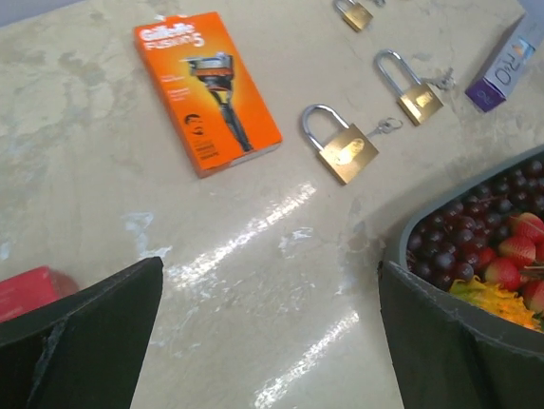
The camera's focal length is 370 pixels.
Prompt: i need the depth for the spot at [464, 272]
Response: 37.0 cm

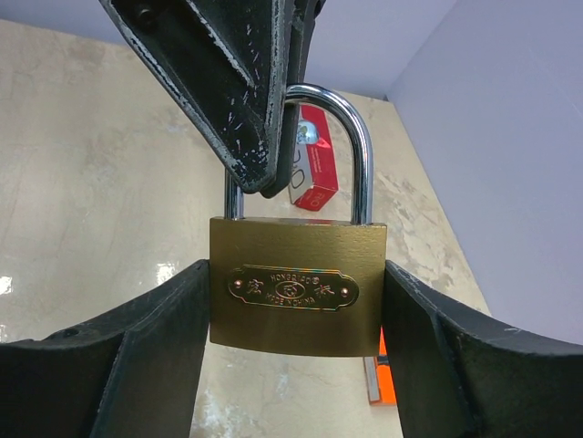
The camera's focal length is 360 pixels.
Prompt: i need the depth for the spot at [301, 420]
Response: 35.3 cm

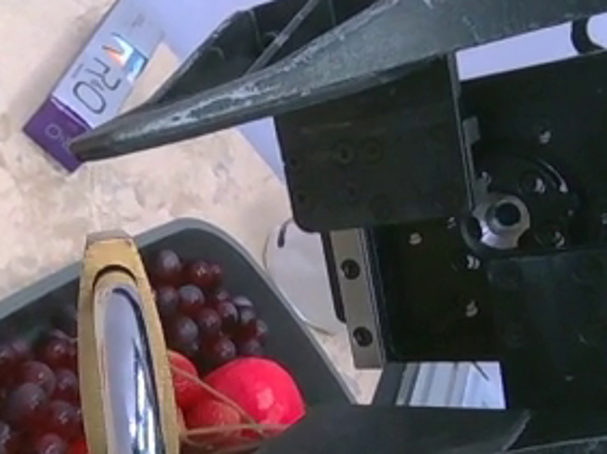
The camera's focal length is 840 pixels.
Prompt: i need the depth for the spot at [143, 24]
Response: 71.7 cm

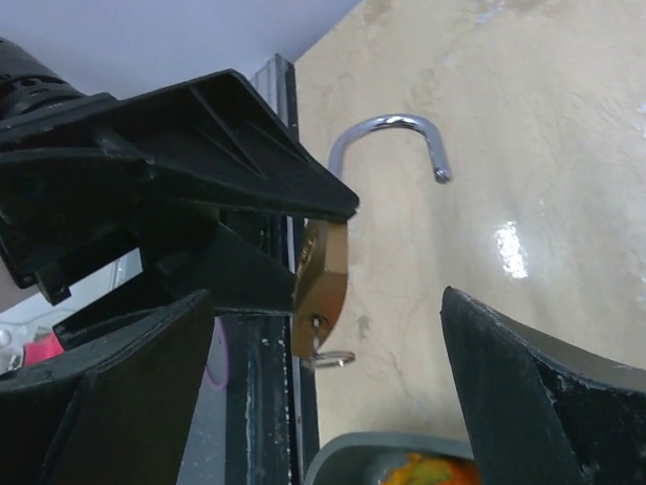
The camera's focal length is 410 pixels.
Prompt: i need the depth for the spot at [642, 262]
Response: 24.4 cm

